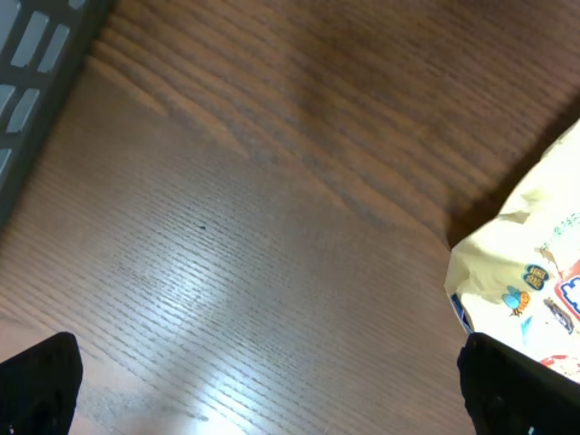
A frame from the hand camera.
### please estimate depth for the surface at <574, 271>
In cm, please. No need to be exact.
It's 23 cm away.

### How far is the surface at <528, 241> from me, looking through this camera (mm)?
Estimated at 234 mm.

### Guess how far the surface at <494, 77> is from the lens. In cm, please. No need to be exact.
The camera is 24 cm from the surface at <494, 77>.

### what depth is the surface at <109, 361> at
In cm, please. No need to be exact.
Roughly 27 cm.

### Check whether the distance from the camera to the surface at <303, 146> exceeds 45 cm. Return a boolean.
false

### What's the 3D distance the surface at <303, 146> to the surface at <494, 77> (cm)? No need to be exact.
Looks like 12 cm.

